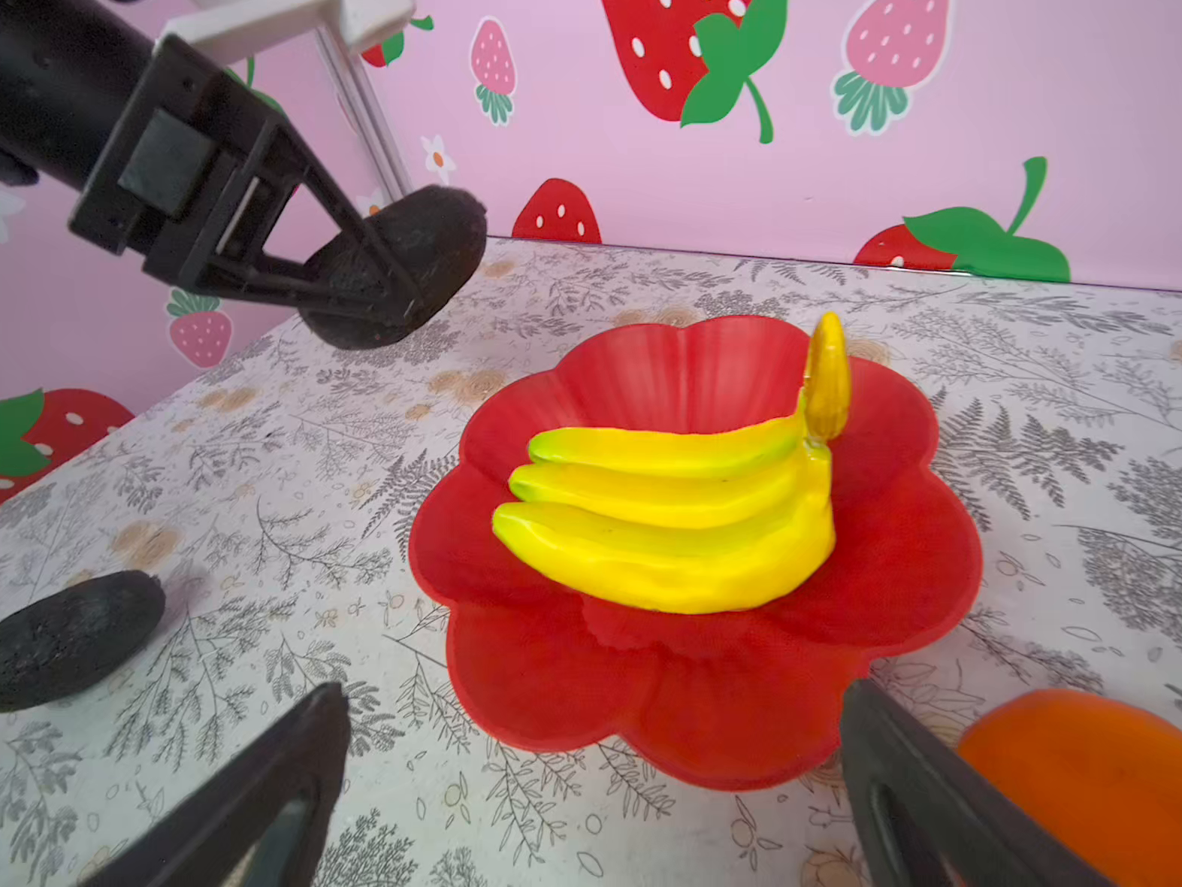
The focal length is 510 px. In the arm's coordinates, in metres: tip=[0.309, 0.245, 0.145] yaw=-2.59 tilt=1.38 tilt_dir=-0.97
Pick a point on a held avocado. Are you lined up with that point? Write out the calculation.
Held avocado: pixel (412, 258)
Spot straight below the gripper: below the image
Gap right in the image ≈ -0.068 m
Gap up in the image ≈ 0.162 m
Image right, in the arm's axes = (cos(yaw), sin(yaw)) = (cos(-2.59), sin(-2.59)) = (-0.852, -0.524)
Image up, in the arm's axes = (-sin(yaw), cos(yaw)) = (0.524, -0.852)
Move = gap right · image right + gap up · image up = -0.068 · (-0.852, -0.524) + 0.162 · (0.524, -0.852) = (0.143, -0.102) m
Goal = tip + move = (0.309, 0.245) + (0.143, -0.102) = (0.452, 0.143) m
Length of the move = √(0.143² + (-0.102)²) = 0.176 m
Lined up (within 0.02 m)? 0.176 ≥ 0.02, so no
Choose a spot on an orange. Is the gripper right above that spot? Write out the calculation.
Orange: pixel (1132, 790)
Spot straight below the gripper: below the image
Gap right in the image ≈ 0.118 m
Gap up in the image ≈ 0.000 m
Image right, in the arm's axes = (cos(yaw), sin(yaw)) = (cos(-2.59), sin(-2.59)) = (-0.852, -0.524)
Image up, in the arm's axes = (-sin(yaw), cos(yaw)) = (0.524, -0.852)
Move = gap right · image right + gap up · image up = 0.118 · (-0.852, -0.524) + 0.000 · (0.524, -0.852) = (-0.101, -0.062) m
Goal = tip + move = (0.309, 0.245) + (-0.101, -0.062) = (0.208, 0.183) m
Length of the move = √((-0.101)² + (-0.062)²) = 0.119 m
Lined up (within 0.02 m)? 0.119 ≥ 0.02, so no
